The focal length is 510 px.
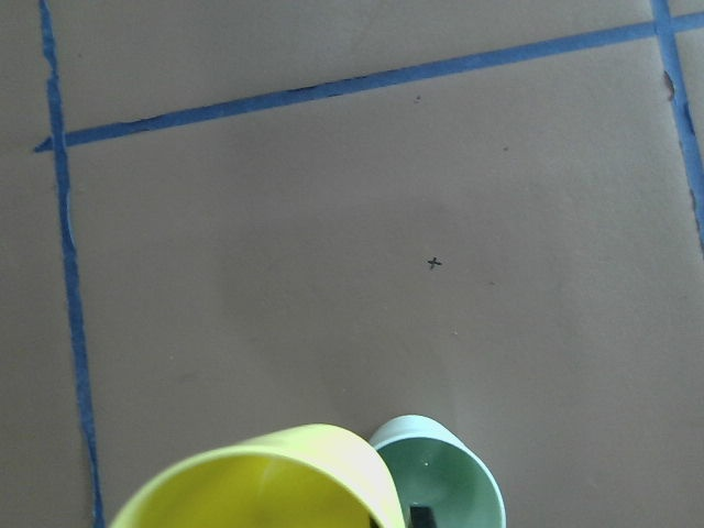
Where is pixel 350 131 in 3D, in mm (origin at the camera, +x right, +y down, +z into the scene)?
(-2, -85, 329)

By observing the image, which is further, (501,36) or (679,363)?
(501,36)

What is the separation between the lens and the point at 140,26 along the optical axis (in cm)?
34.5

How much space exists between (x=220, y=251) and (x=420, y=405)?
16.1 centimetres

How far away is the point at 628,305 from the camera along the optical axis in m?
0.309

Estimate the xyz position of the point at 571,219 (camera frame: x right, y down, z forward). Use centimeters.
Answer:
(13.5, -2.7, 31.5)

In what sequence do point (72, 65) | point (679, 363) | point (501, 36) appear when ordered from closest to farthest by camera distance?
point (679, 363) → point (501, 36) → point (72, 65)

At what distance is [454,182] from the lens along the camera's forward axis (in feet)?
1.057

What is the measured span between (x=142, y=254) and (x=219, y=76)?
12.9cm

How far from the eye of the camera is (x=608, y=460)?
305 mm

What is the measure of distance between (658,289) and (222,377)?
0.275 m

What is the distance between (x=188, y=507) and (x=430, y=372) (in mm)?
182

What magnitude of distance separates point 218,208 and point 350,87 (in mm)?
117

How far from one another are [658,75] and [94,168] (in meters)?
0.369

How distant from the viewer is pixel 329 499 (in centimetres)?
19.9

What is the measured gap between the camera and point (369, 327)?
12.61 inches

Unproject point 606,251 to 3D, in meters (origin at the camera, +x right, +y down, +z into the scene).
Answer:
(0.155, -0.007, 0.312)

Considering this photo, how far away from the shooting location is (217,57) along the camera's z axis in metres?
0.339

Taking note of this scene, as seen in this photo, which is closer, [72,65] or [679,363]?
[679,363]

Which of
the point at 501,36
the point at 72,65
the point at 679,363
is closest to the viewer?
the point at 679,363

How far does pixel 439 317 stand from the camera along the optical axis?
12.50 inches

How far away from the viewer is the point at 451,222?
32.1 centimetres

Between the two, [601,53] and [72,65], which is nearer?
[601,53]
